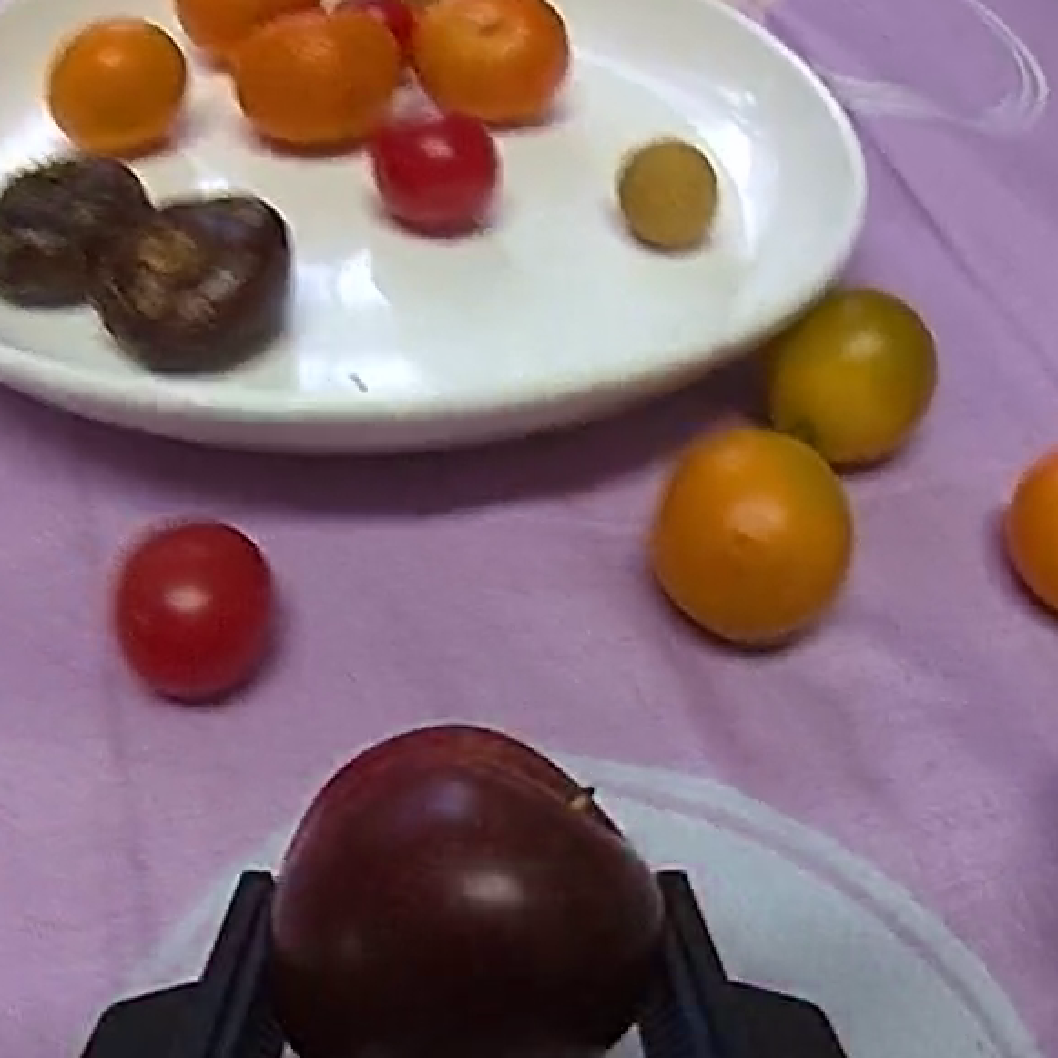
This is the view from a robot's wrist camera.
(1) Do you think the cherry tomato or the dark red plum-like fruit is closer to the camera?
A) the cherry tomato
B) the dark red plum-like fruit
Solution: B
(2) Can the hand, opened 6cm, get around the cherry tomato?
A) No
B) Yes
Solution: B
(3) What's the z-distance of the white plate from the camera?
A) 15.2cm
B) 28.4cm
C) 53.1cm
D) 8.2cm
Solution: B
